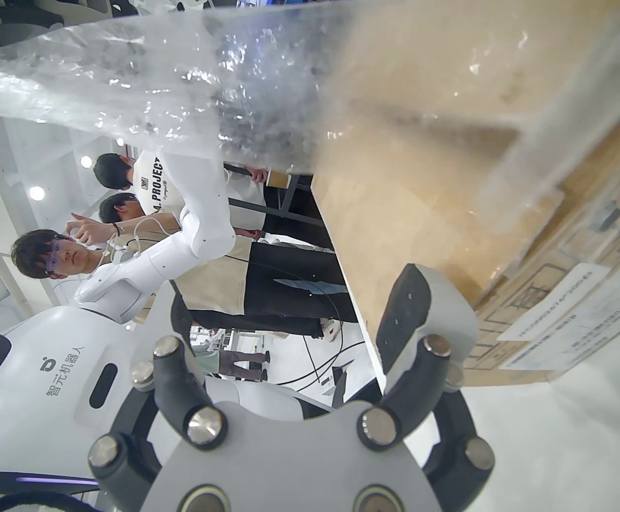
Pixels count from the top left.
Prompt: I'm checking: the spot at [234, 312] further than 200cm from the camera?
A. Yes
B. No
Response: B

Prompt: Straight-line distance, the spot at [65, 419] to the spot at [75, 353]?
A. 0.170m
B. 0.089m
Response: B

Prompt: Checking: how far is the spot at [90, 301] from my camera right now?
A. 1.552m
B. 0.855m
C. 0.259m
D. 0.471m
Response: D

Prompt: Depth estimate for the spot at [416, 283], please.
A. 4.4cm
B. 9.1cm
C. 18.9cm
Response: B

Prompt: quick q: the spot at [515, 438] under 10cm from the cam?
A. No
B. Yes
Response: A

